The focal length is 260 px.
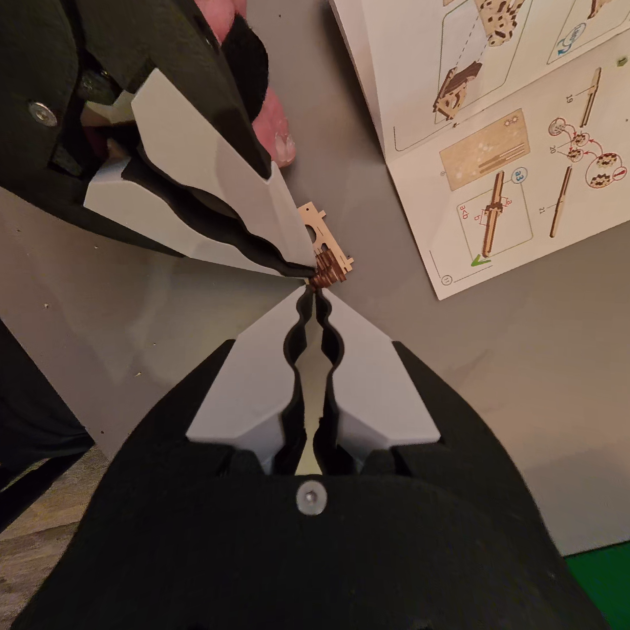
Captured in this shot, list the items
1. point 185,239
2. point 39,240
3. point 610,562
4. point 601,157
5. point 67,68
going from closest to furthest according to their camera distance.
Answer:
1. point 67,68
2. point 185,239
3. point 601,157
4. point 39,240
5. point 610,562

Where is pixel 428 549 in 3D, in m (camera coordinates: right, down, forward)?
(0.019, 0.038, 0.043)

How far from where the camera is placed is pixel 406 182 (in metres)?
0.151

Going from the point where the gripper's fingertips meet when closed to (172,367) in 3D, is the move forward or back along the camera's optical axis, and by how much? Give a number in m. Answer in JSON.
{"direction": "forward", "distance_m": 0.053}

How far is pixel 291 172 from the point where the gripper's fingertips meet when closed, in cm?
7.1

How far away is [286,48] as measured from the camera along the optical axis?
5.45 inches

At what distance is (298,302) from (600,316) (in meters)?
0.192

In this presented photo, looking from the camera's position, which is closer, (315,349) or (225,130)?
(225,130)

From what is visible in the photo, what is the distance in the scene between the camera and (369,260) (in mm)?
168

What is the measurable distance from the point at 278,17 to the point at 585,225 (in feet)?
0.658

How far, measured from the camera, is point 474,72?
117 mm

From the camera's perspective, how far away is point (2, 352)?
0.226 metres

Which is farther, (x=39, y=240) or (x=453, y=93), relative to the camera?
(x=39, y=240)

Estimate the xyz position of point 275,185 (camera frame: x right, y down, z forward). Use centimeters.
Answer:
(-1.5, -4.9, 10.0)

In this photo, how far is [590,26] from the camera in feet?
0.374

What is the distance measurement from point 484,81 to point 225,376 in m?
0.170

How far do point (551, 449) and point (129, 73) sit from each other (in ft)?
1.006

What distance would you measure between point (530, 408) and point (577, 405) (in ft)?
0.099

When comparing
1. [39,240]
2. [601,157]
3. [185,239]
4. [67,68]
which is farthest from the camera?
[39,240]

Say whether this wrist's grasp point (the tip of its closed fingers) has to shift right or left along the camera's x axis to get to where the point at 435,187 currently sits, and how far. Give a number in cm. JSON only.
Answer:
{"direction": "right", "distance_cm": 6.8}

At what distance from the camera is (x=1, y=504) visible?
0.345 metres

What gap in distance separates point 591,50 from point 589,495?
0.291 metres

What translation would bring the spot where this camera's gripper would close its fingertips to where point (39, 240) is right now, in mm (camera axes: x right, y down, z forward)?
(-191, -37, 30)

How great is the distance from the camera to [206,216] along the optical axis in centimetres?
11.9

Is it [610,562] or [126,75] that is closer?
[126,75]

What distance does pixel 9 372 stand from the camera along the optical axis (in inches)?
9.20

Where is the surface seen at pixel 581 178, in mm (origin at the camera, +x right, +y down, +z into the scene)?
(144, -74, 143)
